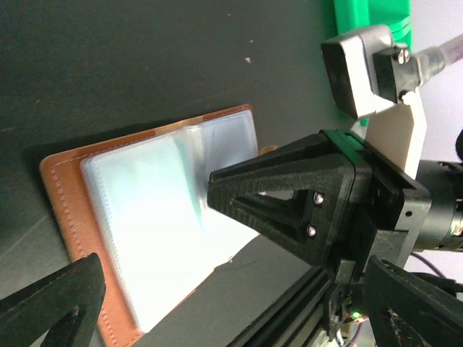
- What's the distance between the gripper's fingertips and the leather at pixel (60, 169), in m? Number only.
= 0.085
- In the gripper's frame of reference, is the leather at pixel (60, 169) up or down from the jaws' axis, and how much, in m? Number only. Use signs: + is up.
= 0.022
